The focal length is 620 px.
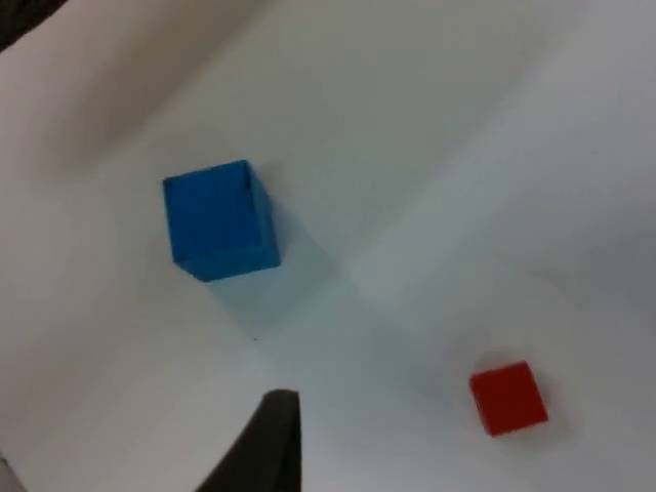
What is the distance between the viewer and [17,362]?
0.375 m

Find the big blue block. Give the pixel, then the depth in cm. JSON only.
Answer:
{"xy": [218, 219], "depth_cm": 32.1}

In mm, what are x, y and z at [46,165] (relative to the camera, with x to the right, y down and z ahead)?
(-183, -64, 411)

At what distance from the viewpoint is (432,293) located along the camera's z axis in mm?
358

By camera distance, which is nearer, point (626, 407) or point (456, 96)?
point (626, 407)

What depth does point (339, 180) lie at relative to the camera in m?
0.384

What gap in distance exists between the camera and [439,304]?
356 millimetres

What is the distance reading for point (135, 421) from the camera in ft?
1.170

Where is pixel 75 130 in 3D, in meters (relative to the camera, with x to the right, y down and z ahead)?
(-0.166, -0.088, 0.416)

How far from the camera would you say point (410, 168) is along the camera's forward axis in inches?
15.00

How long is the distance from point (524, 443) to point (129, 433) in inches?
8.51

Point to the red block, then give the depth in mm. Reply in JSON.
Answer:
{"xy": [507, 397], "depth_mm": 310}

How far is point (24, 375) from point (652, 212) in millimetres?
375

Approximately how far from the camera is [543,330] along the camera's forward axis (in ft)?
1.132

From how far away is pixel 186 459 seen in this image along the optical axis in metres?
0.348

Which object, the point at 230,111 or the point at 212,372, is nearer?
the point at 212,372

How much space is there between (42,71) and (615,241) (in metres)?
0.385

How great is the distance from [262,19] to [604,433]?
1.075ft

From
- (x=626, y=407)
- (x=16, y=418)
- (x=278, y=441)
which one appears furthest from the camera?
(x=16, y=418)
